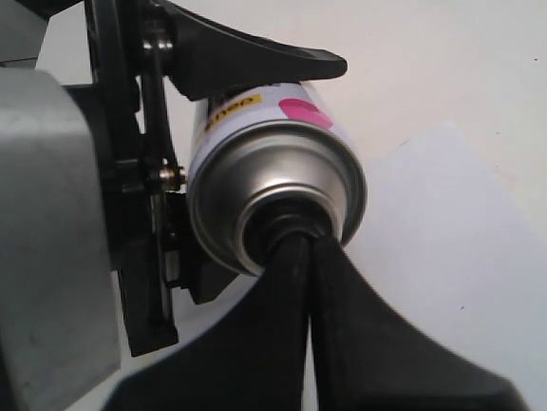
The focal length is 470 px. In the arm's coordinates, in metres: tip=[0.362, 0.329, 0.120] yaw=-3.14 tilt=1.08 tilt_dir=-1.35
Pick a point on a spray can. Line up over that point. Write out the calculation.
Spray can: pixel (269, 148)
Going straight down, the gripper lands at: (408, 408)
Gap right in the picture ≈ -0.008 m
Gap up in the picture ≈ 0.042 m
Picture right, in the arm's axes = (cos(yaw), sin(yaw)) = (cos(-3.14), sin(-3.14)) = (-1.000, -0.002)
Picture up, in the arm's axes = (-sin(yaw), cos(yaw)) = (0.002, -1.000)
Move = gap right × picture right + gap up × picture up = -0.008 × (-1.000, -0.002) + 0.042 × (0.002, -1.000) = (0.008, -0.042) m
New position = tip + move = (0.362, 0.329) + (0.008, -0.042) = (0.370, 0.287) m
Distance to move = √(0.008² + (-0.042)²) = 0.043 m
Lined up before moving (within 0.02 m)? 0.043 ≥ 0.02, so no
